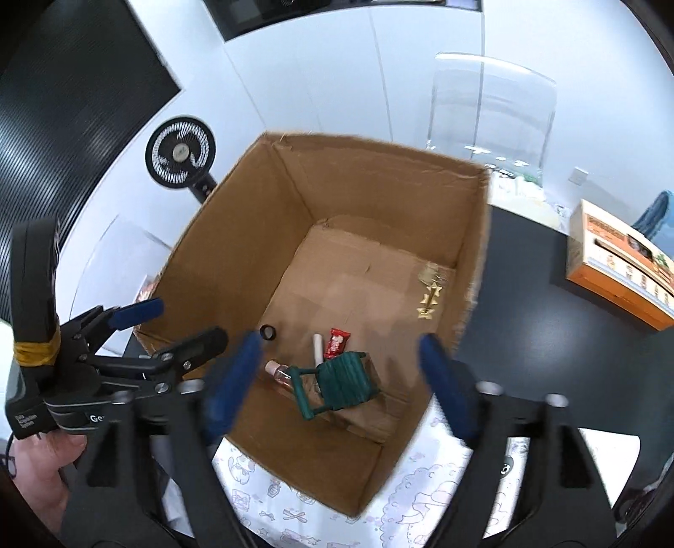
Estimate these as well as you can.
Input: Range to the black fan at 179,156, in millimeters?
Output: 613
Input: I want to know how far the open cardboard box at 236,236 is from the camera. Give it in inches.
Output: 12.5
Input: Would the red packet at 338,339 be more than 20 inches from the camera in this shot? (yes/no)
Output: No
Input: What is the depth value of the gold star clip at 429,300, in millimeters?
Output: 360
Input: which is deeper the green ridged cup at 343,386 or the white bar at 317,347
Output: white bar
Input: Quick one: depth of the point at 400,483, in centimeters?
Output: 26.3
